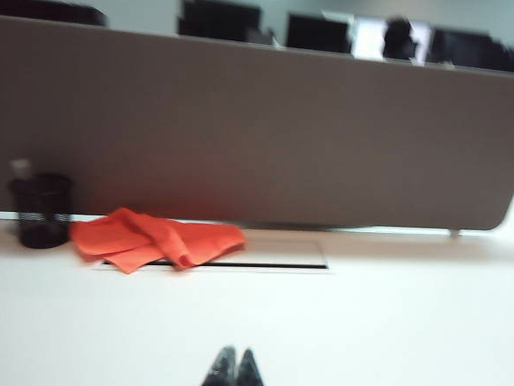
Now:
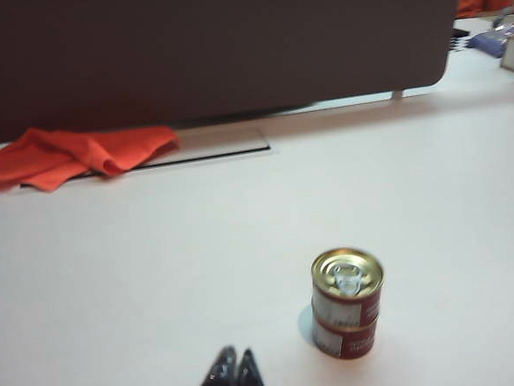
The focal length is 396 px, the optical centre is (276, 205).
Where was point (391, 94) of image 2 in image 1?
[447, 231]
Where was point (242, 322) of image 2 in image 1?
out of view
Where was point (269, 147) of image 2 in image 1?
[326, 266]
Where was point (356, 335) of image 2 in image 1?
out of view
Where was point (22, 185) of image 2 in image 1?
[104, 262]
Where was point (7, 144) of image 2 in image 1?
[99, 217]
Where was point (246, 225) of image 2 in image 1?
[299, 350]
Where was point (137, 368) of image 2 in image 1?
out of view
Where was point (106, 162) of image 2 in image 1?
[183, 256]
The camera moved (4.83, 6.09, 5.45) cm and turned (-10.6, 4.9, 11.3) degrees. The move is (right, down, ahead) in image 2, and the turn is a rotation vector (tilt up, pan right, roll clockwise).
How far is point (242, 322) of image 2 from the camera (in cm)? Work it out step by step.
Match in image 1: out of view, so can't triangulate
Depth ≈ 36.0 cm
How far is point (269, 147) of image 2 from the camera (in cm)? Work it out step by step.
Match in image 1: (326, 266)
Lens distortion: small
With the camera's turn undone = (326, 266) rotated by (10.6, -4.9, -11.3) degrees = (295, 185)
Parallax in y = 185 − 147 = 38 px
Pixels from centre = 185 − 205 = -20 px
Depth = (focal length × move down − pixels from centre × move ahead) ÷ parallax = (396 × 6.09 − (-20) × 5.45) ÷ 38 = (2411.64 − (-109)) ÷ 38 = 2520.64 ÷ 38 = 66.3 cm
